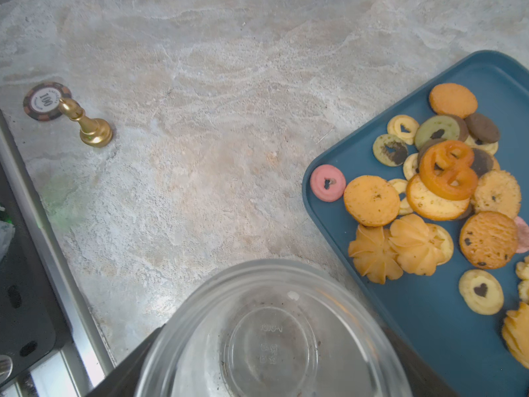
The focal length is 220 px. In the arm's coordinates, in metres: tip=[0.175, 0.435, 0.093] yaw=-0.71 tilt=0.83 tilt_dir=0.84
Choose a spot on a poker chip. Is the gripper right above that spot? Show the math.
Poker chip: at (47, 101)
Going straight down, the gripper lands at: (269, 322)
Offset right in the picture ≈ -0.218 m
Offset up in the picture ≈ 0.181 m
Picture right, in the arm's axes = (cos(yaw), sin(yaw)) = (cos(-0.71), sin(-0.71)) = (0.758, -0.652)
Picture up, in the arm's axes = (-sin(yaw), cos(yaw)) = (0.652, 0.758)
Move = offset right × picture right + offset up × picture up = -0.218 × (0.758, -0.652) + 0.181 × (0.652, 0.758) = (-0.047, 0.279) m
Target = tip + move = (0.175, 0.435) + (-0.047, 0.279) = (0.128, 0.714) m
Distance to move = √((-0.047)² + 0.279²) = 0.283 m
Lined up (within 0.02 m)? 0.283 ≥ 0.02, so no
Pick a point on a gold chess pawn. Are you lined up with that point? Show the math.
Gold chess pawn: at (86, 126)
Going straight down, the gripper lands at: (269, 322)
Offset right in the picture ≈ -0.159 m
Offset up in the picture ≈ 0.144 m
Picture right, in the arm's axes = (cos(yaw), sin(yaw)) = (cos(-0.71), sin(-0.71)) = (0.758, -0.652)
Picture up, in the arm's axes = (-sin(yaw), cos(yaw)) = (0.652, 0.758)
Move = offset right × picture right + offset up × picture up = -0.159 × (0.758, -0.652) + 0.144 × (0.652, 0.758) = (-0.027, 0.213) m
Target = tip + move = (0.175, 0.435) + (-0.027, 0.213) = (0.148, 0.648) m
Distance to move = √((-0.027)² + 0.213²) = 0.215 m
Lined up (within 0.02 m)? 0.215 ≥ 0.02, so no
